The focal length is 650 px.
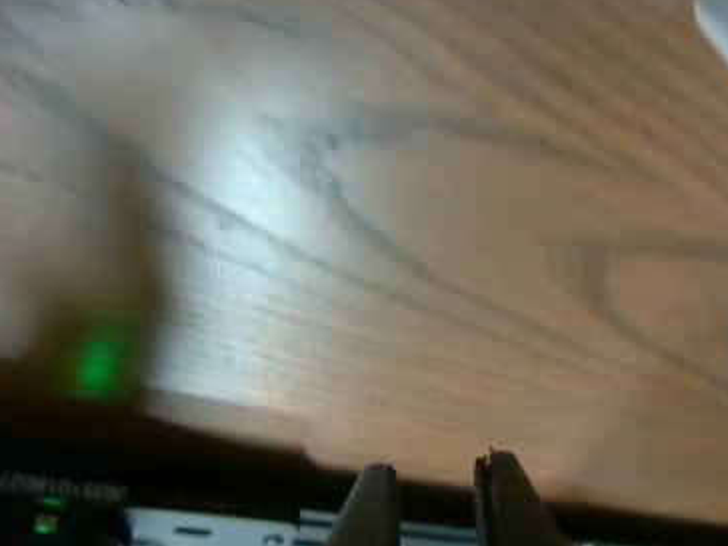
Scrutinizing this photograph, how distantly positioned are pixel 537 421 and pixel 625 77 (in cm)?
18.3

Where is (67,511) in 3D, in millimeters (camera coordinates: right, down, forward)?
(-117, 95, 282)

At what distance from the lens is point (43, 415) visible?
0.28m

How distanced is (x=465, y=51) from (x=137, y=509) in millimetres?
226

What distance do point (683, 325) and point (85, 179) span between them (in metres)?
0.24

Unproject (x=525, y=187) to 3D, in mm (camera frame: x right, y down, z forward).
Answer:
(55, -29, 216)

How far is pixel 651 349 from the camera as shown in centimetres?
28.3

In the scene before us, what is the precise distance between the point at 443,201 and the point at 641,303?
106 millimetres

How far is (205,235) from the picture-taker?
222 millimetres

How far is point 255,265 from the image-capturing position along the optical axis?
0.23 meters

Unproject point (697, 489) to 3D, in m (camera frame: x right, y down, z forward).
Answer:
(0.209, 0.136, 0.384)

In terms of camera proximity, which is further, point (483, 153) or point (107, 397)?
point (107, 397)

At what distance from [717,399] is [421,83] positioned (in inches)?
9.59

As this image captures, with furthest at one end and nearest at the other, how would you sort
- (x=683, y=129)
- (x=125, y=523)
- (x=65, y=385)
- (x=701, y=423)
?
(x=701, y=423) → (x=125, y=523) → (x=65, y=385) → (x=683, y=129)

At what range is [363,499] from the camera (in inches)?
3.13

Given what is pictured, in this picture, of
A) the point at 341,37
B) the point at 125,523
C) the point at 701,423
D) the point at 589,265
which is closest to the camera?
the point at 341,37

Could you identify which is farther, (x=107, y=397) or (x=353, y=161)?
(x=107, y=397)

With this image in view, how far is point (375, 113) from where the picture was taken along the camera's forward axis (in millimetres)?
194

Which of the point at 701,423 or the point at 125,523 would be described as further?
the point at 701,423

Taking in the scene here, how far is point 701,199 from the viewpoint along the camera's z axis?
224 mm

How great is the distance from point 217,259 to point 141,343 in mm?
51

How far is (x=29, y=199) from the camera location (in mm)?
209

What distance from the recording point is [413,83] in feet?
0.62
